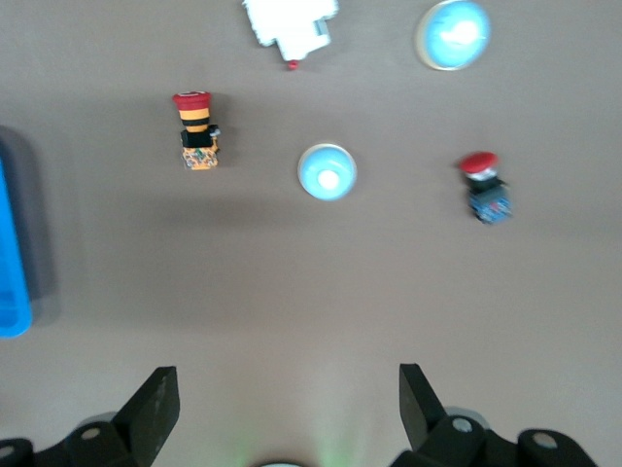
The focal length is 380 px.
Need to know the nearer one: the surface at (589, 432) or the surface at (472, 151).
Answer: The surface at (472, 151).
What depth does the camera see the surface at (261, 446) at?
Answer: Approximately 60.7cm.
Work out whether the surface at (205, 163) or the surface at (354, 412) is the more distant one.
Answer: The surface at (354, 412).
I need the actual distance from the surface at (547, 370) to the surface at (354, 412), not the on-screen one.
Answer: Approximately 29.8cm.
